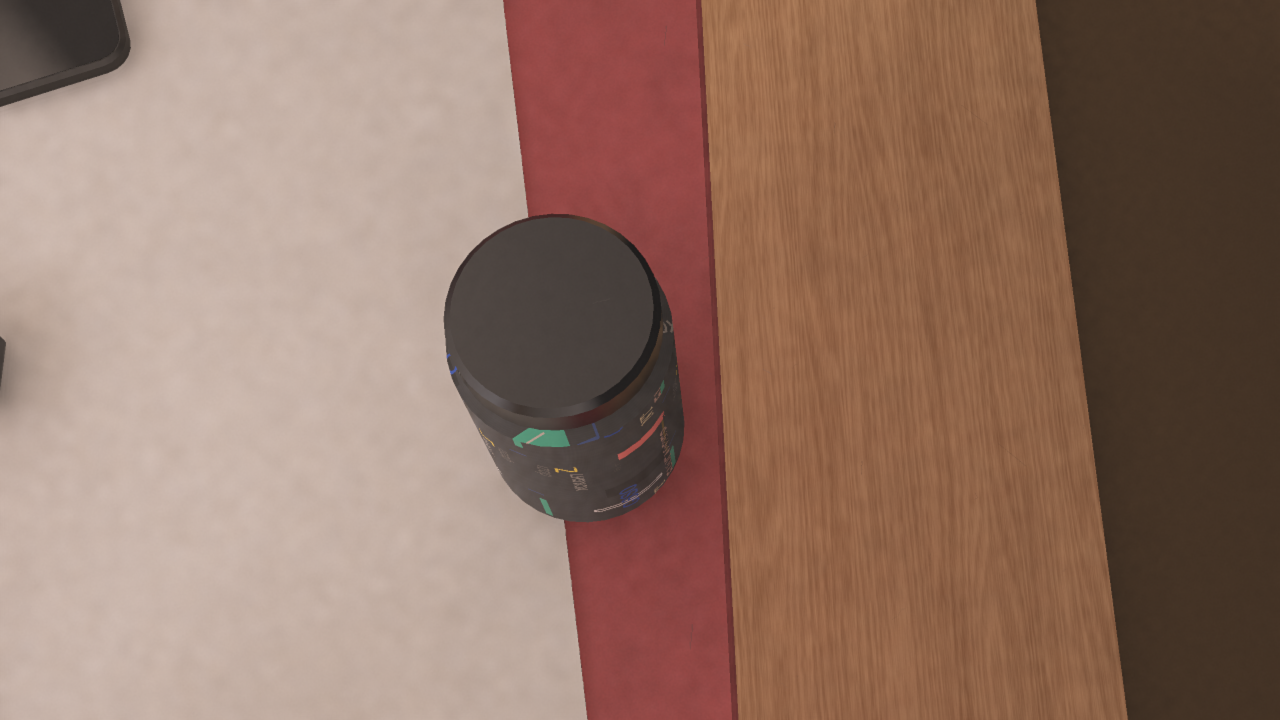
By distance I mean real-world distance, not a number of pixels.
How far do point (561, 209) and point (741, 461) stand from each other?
697 mm

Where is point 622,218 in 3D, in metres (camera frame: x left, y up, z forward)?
(0.006, 0.048, 0.573)

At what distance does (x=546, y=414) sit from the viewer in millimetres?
435

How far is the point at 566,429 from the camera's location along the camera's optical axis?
1.474 ft

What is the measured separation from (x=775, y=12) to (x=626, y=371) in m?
0.992

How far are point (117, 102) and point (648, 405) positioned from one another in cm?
25.9

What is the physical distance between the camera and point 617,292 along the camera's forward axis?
0.444 metres

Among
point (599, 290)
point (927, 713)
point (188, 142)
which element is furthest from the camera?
point (927, 713)

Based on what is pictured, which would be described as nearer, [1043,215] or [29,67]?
[29,67]

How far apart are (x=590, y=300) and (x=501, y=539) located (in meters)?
0.123

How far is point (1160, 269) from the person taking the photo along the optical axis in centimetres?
102.8

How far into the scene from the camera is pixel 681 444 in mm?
535

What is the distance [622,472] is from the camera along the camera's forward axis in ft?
1.606

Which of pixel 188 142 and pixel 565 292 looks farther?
pixel 188 142

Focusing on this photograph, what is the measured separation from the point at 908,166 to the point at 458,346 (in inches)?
36.75

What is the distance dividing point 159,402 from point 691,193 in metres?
0.192

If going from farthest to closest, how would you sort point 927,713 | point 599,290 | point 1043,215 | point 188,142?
1. point 1043,215
2. point 927,713
3. point 188,142
4. point 599,290

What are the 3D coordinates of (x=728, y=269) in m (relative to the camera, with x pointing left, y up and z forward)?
(-0.069, 0.071, 1.305)

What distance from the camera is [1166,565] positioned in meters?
1.050

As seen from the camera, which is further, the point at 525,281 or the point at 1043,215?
the point at 1043,215

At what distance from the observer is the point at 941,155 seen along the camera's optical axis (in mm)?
1327

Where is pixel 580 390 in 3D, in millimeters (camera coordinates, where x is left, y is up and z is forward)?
(15, -8, 435)

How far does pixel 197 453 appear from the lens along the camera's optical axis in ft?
1.813
